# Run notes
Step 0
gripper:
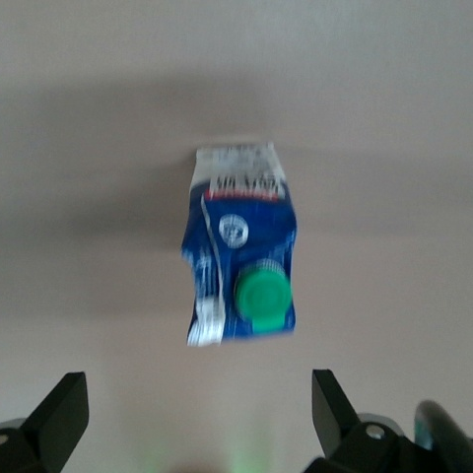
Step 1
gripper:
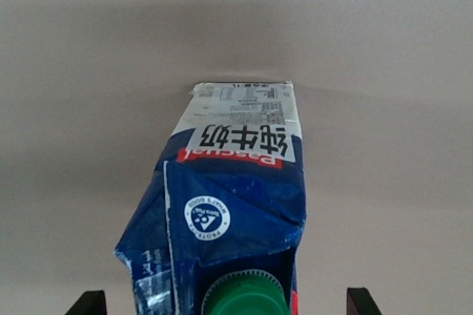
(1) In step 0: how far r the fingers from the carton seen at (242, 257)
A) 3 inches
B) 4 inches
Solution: A) 3 inches
